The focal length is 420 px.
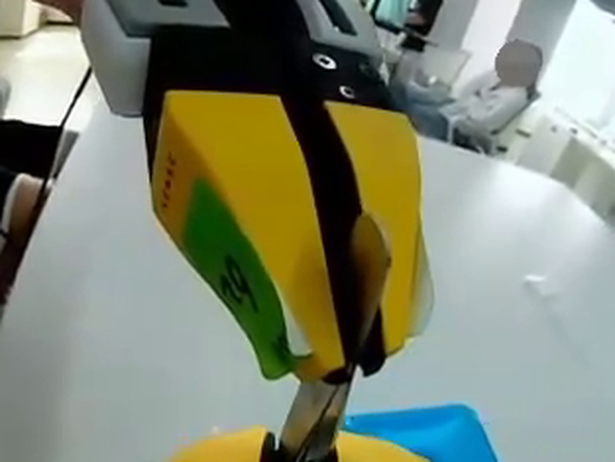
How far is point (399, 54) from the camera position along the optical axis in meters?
2.240

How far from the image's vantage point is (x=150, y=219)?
367 millimetres

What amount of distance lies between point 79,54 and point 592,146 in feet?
13.147

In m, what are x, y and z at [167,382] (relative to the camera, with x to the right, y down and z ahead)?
(-0.089, 0.096, 0.241)

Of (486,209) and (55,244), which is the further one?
(486,209)

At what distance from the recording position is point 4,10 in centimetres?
266.2

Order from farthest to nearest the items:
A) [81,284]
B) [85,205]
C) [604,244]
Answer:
[604,244]
[85,205]
[81,284]

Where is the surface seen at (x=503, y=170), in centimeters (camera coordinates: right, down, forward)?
(46.8, -14.8, 90.9)

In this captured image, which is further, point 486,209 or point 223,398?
point 486,209

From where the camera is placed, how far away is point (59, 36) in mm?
3195

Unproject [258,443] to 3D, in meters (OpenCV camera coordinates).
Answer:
(-0.013, 0.055, 0.098)

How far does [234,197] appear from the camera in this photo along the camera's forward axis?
0.061 metres

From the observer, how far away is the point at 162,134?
68 millimetres

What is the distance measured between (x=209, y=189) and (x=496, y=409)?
1.096 feet

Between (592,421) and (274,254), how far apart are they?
43.4 centimetres

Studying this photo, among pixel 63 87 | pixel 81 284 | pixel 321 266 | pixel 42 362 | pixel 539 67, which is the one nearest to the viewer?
pixel 321 266

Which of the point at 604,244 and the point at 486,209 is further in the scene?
the point at 604,244

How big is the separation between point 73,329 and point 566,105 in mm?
5157

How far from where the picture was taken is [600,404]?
1.116ft

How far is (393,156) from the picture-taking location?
78mm

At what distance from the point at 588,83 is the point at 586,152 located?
2.343m

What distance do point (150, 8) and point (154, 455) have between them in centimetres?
22.0

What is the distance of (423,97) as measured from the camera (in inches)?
86.25
